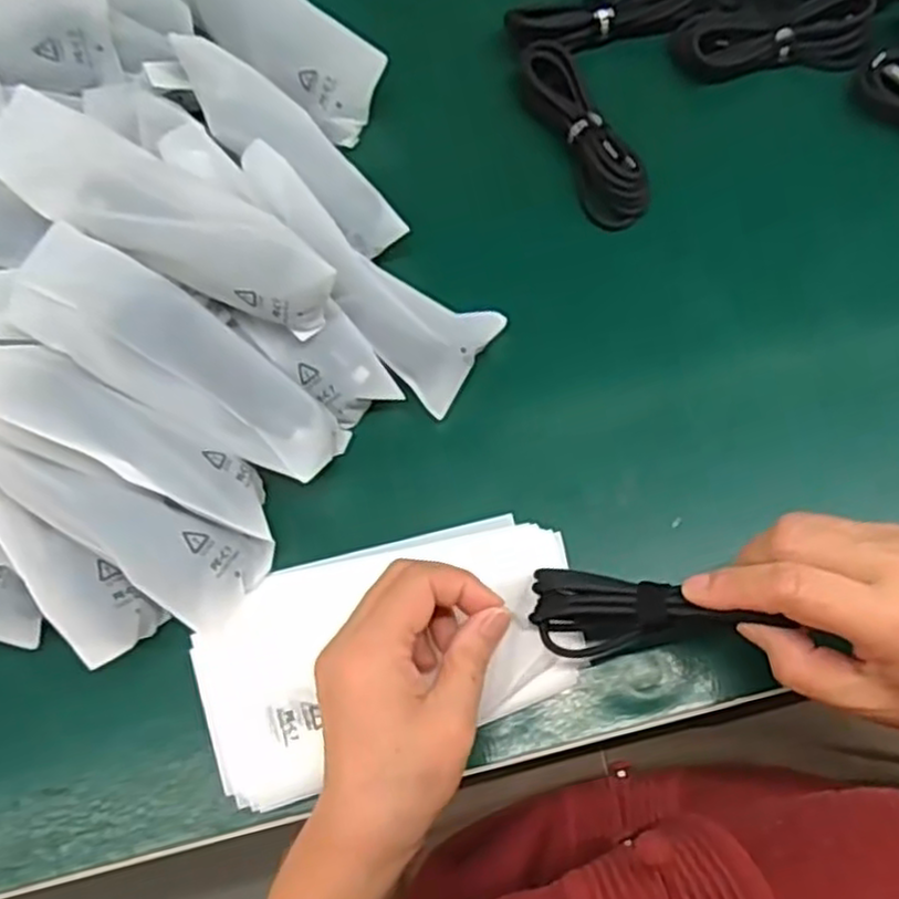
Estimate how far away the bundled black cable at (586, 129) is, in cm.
43.3
